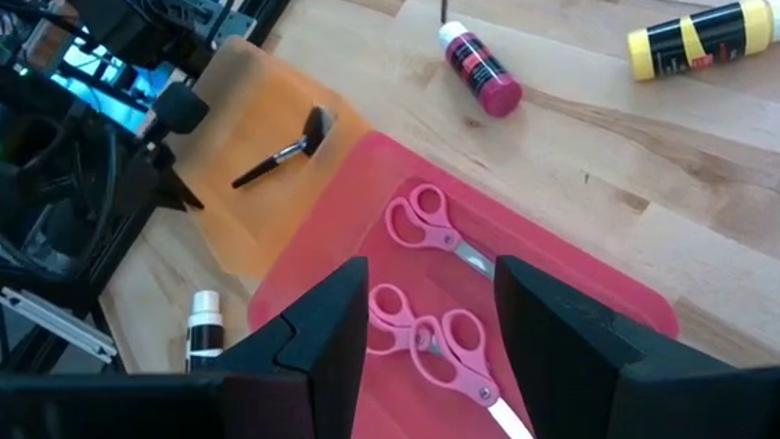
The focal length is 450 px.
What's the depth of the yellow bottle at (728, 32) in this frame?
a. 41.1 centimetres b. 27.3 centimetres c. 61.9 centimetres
b.

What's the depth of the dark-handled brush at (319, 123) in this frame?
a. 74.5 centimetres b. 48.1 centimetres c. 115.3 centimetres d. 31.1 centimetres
b.

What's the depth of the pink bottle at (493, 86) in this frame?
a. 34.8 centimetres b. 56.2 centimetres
a.

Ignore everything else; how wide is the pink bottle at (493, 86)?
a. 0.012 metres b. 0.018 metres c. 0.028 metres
c.

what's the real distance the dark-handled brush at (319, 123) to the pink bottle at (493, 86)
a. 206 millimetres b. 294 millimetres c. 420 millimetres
a.

